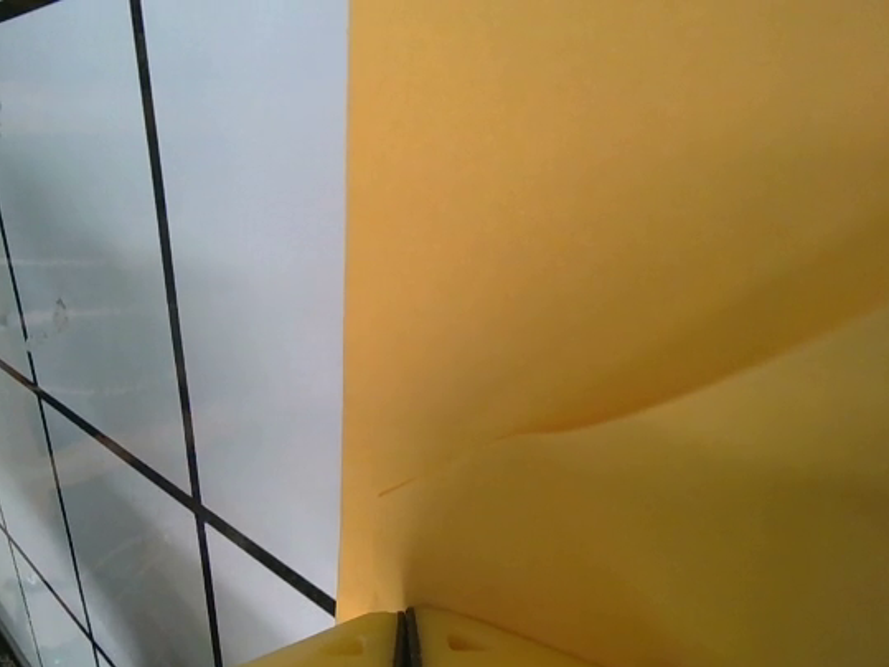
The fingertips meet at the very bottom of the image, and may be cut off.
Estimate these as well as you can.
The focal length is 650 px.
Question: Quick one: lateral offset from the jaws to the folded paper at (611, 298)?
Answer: right 18 mm

